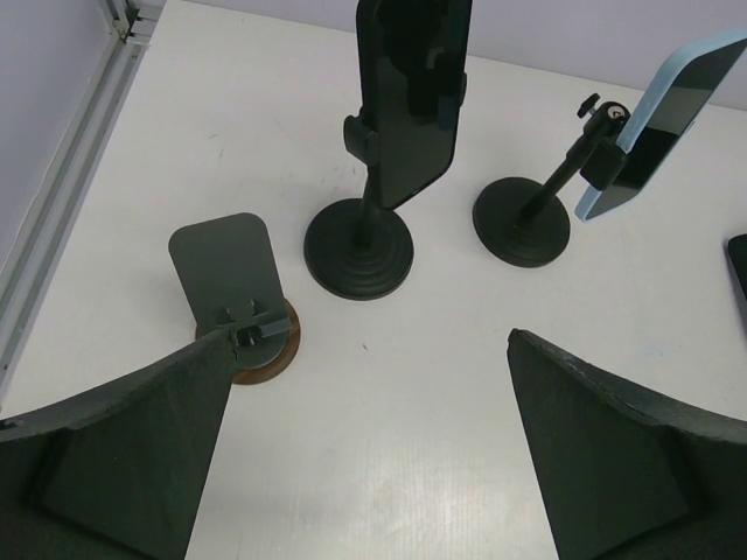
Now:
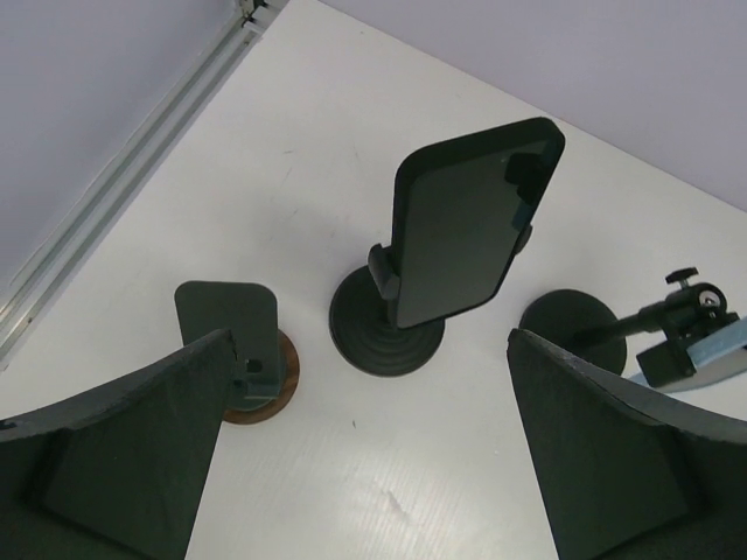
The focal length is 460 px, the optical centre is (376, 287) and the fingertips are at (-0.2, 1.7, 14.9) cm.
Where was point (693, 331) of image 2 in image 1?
[615, 134]
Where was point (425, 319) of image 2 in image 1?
[404, 194]
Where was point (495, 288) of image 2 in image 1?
[451, 150]
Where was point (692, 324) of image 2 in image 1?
[612, 132]
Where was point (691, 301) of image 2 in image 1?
[604, 120]
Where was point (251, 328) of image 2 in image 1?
[249, 262]
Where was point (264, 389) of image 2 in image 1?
[278, 324]
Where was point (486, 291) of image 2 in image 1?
[445, 152]
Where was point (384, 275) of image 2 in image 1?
[363, 141]
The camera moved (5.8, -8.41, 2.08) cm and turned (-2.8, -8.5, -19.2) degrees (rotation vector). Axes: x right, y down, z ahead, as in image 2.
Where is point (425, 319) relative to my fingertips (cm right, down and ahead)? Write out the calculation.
In image 1: (404, 194)
Lens distortion: small
Without the rotation = (404, 194) rotated by (2.8, 8.5, 19.2) degrees = (507, 195)
Shift in y = 195 - 319 = -124 px
Pixels from centre = 195 - 287 = -92 px
Depth = (focal length * move down - pixels from centre * move ahead) / shift = (460 * (-8.41) - (-92) * 2.08) / (-124) = (-3868.6 - (-191.36)) / (-124) = -3677.24 / (-124) = 29.7 cm
Right of the camera = (x - centre x) * depth / focal length = (425 - 376) * 29.7 / 460 = 3.2 cm
Down from the camera = (y - centre y) * depth / focal length = (319 - 287) * 29.7 / 460 = 2.1 cm
Offset = (right, down, depth) - fingertips = (3.2, 2.1, 29.7) - (-0.2, 1.7, 14.9) = (3.4, 0.4, 14.8) cm
If I closed now, would that point be between the fingertips? no
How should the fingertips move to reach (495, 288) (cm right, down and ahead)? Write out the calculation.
In image 1: (451, 150)
Lens distortion: small
Without the rotation = (451, 150) rotated by (2.8, 8.5, 19.2) degrees = (572, 165)
Shift in y = 165 - 288 = -123 px
Pixels from centre = 165 - 287 = -122 px
Depth = (focal length * move down - pixels from centre * move ahead) / shift = (460 * (-8.41) - (-122) * 2.08) / (-123) = (-3868.6 - (-253.76)) / (-123) = -3614.84 / (-123) = 29.4 cm
Right of the camera = (x - centre x) * depth / focal length = (495 - 376) * 29.4 / 460 = 7.6 cm
Down from the camera = (y - centre y) * depth / focal length = (288 - 287) * 29.4 / 460 = 0.1 cm
Offset = (right, down, depth) - fingertips = (7.6, 0.1, 29.4) - (-0.2, 1.7, 14.9) = (7.8, -1.6, 14.5) cm
If I closed now, would that point be between the fingertips? no
